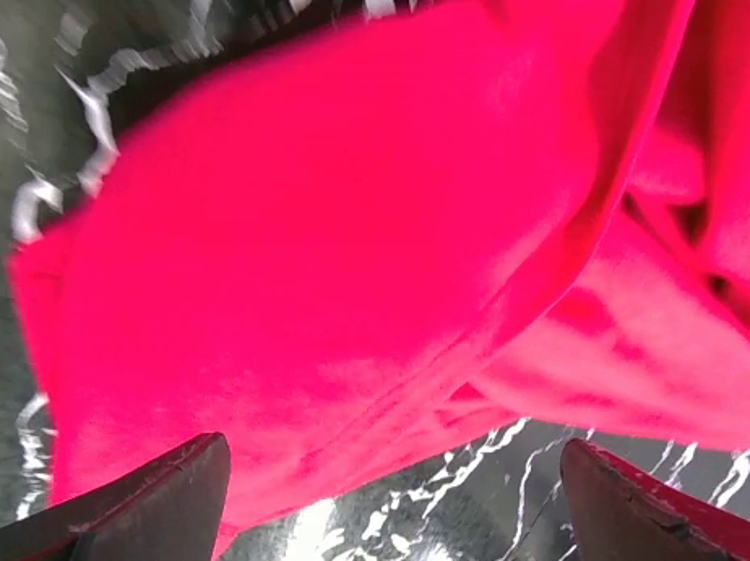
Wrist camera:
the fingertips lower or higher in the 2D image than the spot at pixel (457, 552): Higher.
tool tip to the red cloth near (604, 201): 8.5 centimeters.
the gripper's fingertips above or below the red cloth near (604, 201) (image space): Below.
